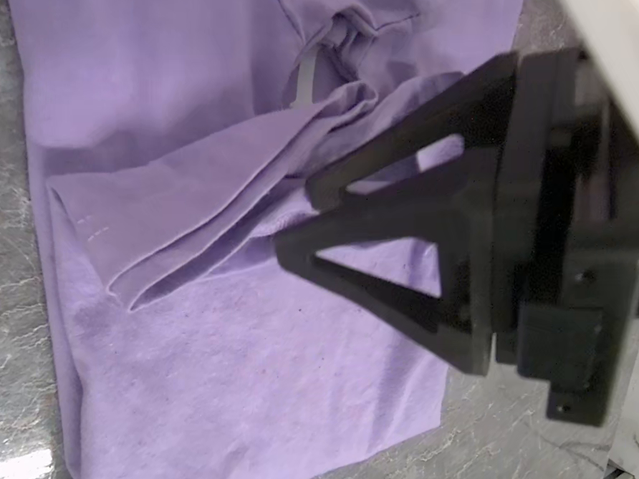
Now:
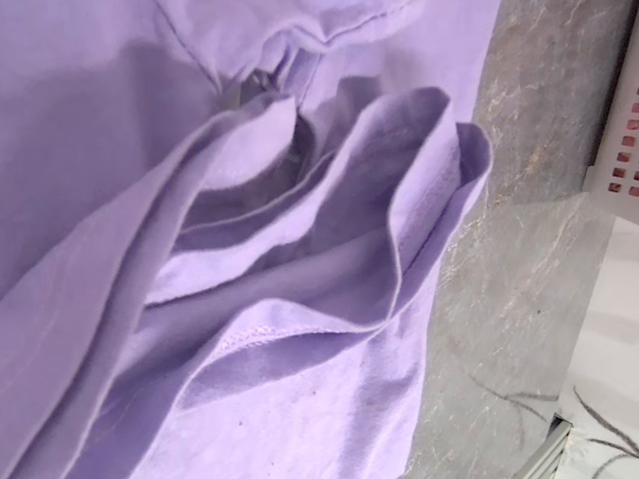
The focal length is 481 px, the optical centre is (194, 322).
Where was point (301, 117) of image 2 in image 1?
[362, 83]
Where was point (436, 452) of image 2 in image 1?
[475, 438]
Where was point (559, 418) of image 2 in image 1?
[620, 469]
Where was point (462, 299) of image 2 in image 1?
hidden
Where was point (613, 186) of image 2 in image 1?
out of view
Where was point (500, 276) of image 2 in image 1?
hidden
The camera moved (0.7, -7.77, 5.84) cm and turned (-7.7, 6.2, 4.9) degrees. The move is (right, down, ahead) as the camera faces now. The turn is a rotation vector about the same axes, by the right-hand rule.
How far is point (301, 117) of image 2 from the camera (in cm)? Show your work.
Same point in image 1: (362, 83)
Lens distortion: small, but non-square pixels can throw off triangulation
Depth by eye ~ 15.0 cm
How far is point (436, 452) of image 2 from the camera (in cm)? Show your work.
Same point in image 1: (475, 438)
Lens distortion: small, but non-square pixels can throw off triangulation
Depth by eye ~ 37.6 cm
